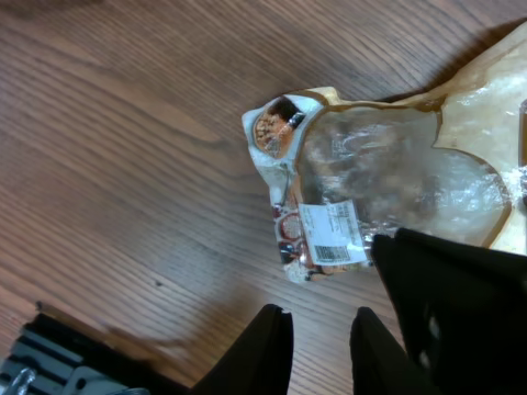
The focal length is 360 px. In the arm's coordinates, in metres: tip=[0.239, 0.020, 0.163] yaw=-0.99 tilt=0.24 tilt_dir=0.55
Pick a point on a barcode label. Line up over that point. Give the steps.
Barcode label: pixel (329, 221)
Spot straight below the gripper: (314, 202)
Error right in the image ~ 0.010 m
Error up in the image ~ -0.012 m
Image right, in the arm's axes = (cos(yaw), sin(yaw)) = (cos(-0.99), sin(-0.99)) = (0.549, -0.836)
Image up, in the arm's axes = (-sin(yaw), cos(yaw)) = (0.836, 0.549)
Move = error right * image right + error up * image up = 0.010 * (0.549, -0.836) + (-0.012) * (0.836, 0.549) = (-0.005, -0.015) m
Target = tip + move = (0.239, 0.020) + (-0.005, -0.015) = (0.234, 0.005) m
Distance to move = sqrt((-0.005)**2 + (-0.015)**2) = 0.016 m
Lined up to begin with (within 0.02 m)? 0.016 < 0.02, so yes
